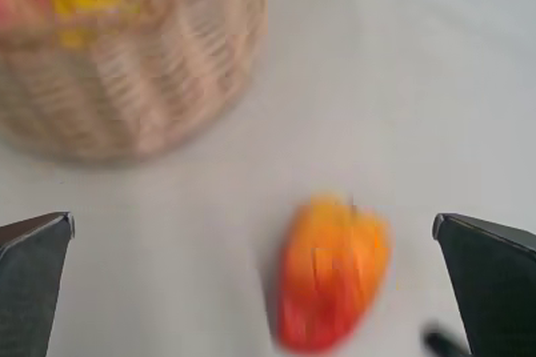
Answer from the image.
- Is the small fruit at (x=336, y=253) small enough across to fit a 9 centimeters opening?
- yes
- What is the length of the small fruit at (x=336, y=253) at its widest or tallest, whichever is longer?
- 6.9 centimeters end to end.
